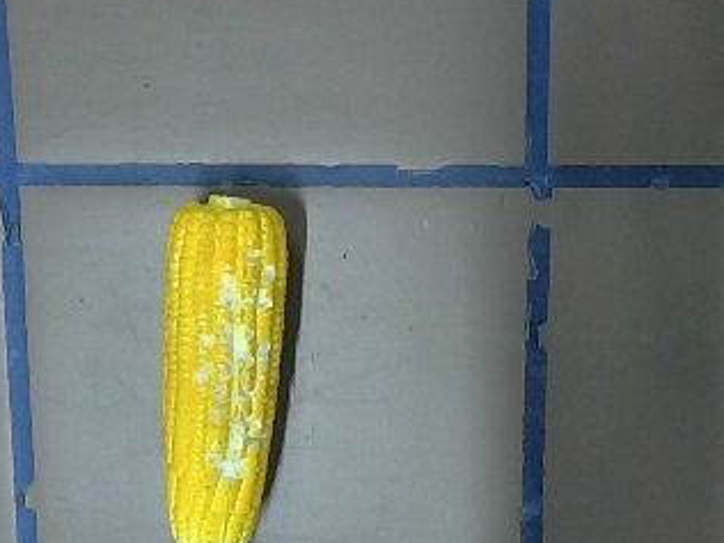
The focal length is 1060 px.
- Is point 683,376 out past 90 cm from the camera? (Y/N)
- N.
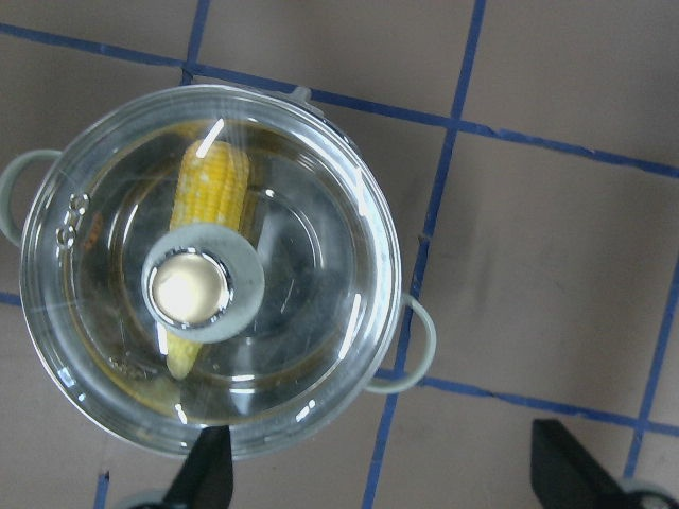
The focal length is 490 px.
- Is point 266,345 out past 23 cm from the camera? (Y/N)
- Y.
